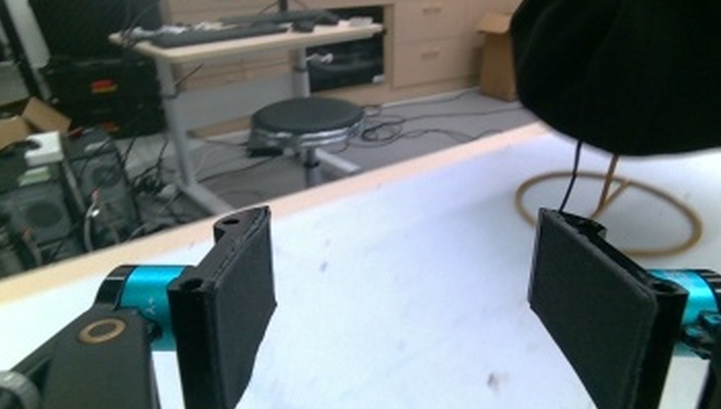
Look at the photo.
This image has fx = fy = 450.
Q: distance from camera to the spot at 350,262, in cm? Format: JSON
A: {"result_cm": 36.1}
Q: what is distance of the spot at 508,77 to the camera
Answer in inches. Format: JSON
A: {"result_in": 117.5}
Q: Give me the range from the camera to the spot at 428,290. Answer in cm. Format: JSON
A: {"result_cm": 32.9}
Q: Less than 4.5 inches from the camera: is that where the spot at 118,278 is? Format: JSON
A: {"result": true}
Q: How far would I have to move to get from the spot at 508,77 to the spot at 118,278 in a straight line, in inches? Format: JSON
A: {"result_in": 125.9}
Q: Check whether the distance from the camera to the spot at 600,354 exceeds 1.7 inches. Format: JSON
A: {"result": true}
